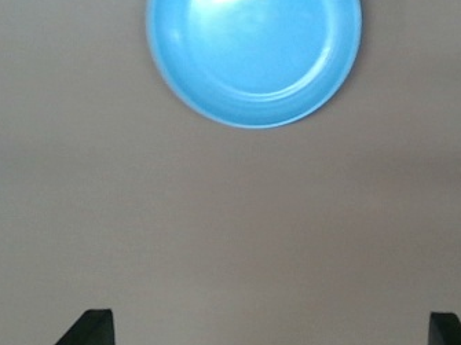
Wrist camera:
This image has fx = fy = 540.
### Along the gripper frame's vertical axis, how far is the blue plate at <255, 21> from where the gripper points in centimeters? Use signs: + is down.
-14.7

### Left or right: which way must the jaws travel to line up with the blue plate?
left

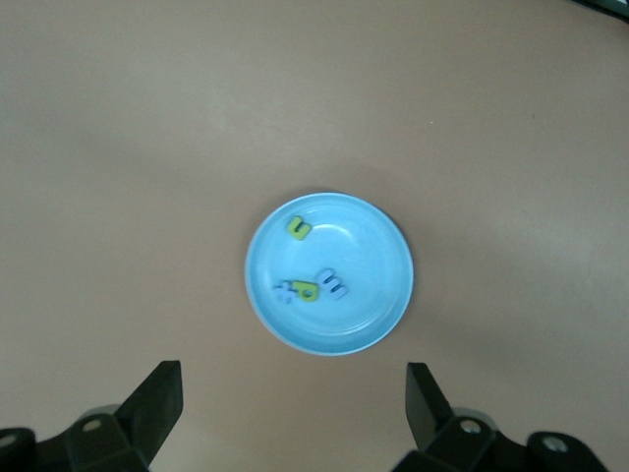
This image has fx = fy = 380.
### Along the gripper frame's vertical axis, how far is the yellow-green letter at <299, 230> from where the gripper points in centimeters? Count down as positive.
-4.7

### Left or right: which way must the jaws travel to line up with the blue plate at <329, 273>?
right

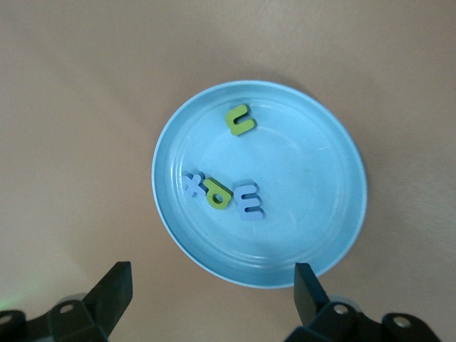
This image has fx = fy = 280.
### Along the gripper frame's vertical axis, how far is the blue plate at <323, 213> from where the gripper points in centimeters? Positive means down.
-1.8

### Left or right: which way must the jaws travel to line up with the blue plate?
right

